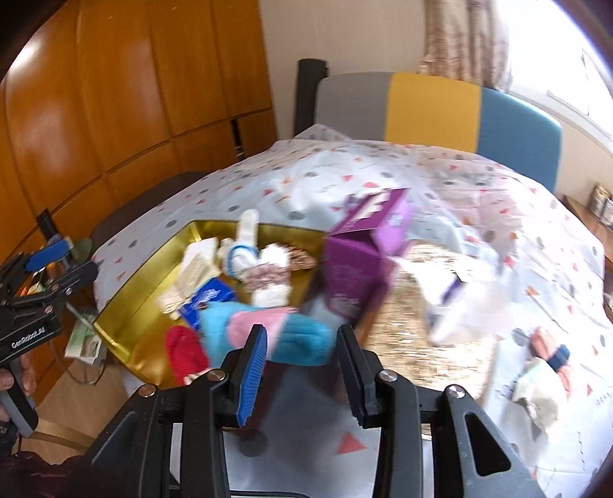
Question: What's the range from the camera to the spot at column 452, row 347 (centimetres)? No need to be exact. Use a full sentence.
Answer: The camera is separated from the spot at column 452, row 347 by 14 cm.

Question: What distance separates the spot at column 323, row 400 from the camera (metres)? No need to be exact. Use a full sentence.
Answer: The z-distance from the camera to the spot at column 323, row 400 is 0.21 m.

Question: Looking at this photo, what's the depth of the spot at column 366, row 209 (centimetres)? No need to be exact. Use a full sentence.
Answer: The z-distance from the camera to the spot at column 366, row 209 is 22 cm.

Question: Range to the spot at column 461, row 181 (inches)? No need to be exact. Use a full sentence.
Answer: From the viewpoint of this photo, the spot at column 461, row 181 is 22 in away.

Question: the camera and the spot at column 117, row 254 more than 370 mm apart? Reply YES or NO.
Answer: YES

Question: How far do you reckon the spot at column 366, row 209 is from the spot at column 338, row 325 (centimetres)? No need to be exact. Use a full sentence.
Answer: The distance separating the spot at column 366, row 209 and the spot at column 338, row 325 is roughly 14 cm.

